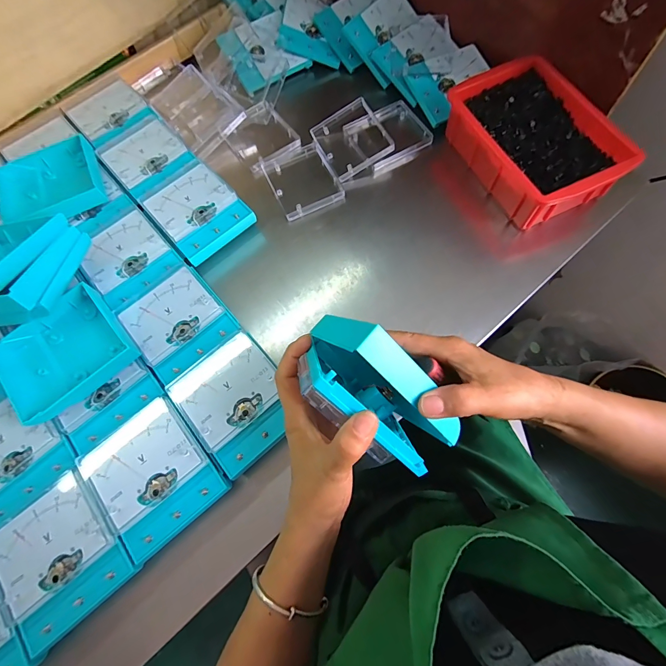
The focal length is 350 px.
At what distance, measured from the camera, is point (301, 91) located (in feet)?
1.88

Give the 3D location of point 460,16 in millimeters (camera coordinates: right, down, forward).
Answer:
(177, -437, 489)

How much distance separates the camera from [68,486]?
333 mm

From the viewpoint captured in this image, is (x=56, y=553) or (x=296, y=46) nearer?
(x=56, y=553)

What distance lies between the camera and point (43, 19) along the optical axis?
0.48 meters

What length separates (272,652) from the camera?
0.26 metres

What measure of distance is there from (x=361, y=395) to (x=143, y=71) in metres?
0.60

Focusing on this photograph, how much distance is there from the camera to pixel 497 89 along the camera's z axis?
17.56 inches

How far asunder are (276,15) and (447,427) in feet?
2.14

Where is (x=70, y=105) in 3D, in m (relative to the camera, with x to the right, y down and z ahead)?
(-0.382, -0.330, 0.514)

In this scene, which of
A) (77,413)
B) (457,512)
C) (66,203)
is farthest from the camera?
(66,203)

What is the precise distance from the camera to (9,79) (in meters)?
0.49

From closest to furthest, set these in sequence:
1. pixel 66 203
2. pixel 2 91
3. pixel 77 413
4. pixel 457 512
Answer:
pixel 77 413, pixel 457 512, pixel 66 203, pixel 2 91

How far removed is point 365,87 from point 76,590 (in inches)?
27.76

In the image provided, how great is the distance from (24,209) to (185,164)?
200 mm

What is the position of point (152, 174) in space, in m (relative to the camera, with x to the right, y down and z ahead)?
(-0.238, -0.209, 0.464)

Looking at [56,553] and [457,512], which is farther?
[457,512]

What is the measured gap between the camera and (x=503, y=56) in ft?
1.58

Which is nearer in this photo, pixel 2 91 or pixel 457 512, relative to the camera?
pixel 457 512

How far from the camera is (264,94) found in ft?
1.72

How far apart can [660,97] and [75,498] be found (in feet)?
3.02

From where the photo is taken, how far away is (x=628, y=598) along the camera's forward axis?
0.19 metres

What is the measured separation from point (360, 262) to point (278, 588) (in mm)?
336
